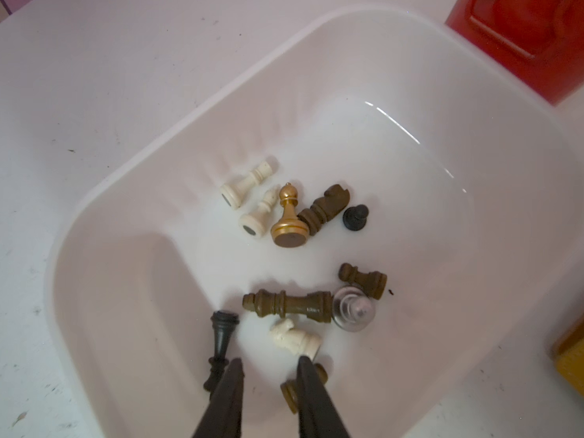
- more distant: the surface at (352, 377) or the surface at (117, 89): the surface at (117, 89)
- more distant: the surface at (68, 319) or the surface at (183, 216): the surface at (183, 216)
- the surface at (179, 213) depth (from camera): 19.0 cm
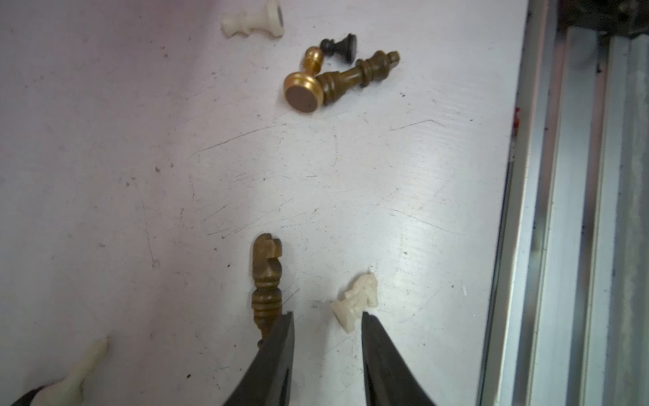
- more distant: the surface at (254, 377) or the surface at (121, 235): the surface at (121, 235)
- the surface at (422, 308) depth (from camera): 13.5 cm
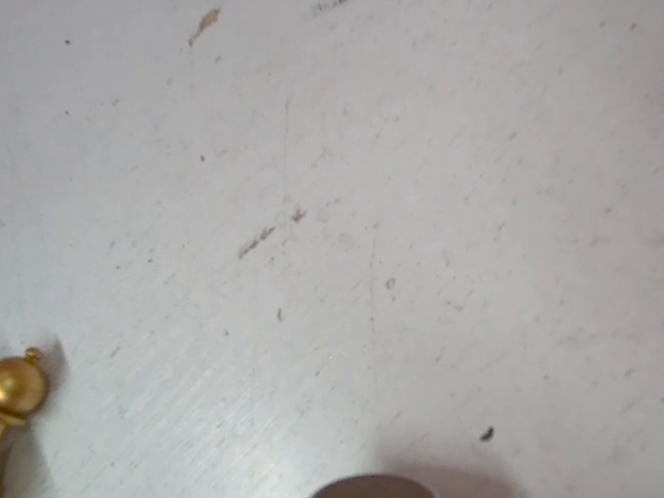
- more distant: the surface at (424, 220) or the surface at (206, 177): the surface at (206, 177)
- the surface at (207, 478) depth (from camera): 11.6 cm
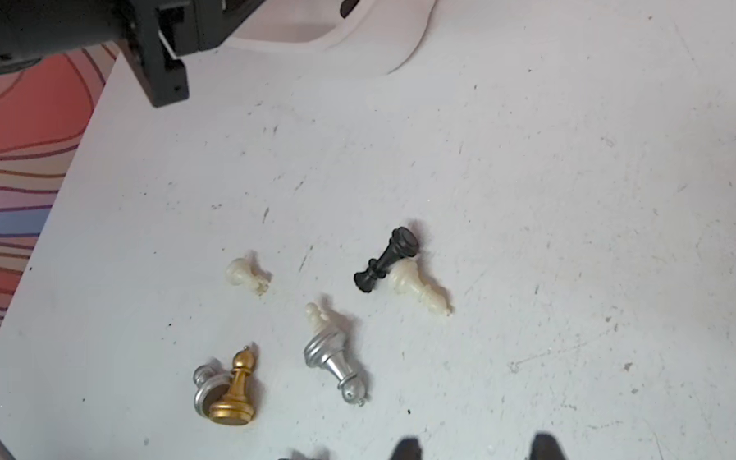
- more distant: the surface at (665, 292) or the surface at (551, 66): the surface at (551, 66)
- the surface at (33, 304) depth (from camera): 60.6 cm
